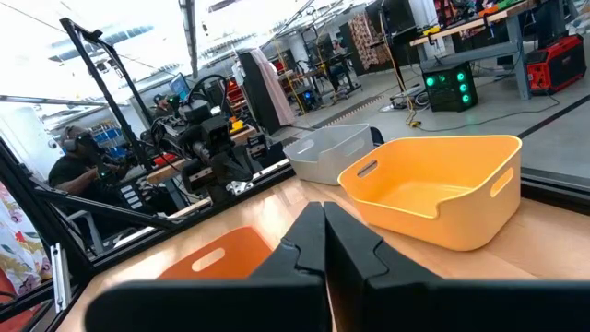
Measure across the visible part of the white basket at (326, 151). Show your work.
Real size ≈ 19.4 cm
Opposite edges: (297, 174), (370, 132)
Apparent size = √((370 − 297)² + (174 − 132)²) = 84 px
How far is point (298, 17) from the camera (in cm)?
505.4
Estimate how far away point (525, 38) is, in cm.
284.3
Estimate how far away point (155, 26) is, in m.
4.33
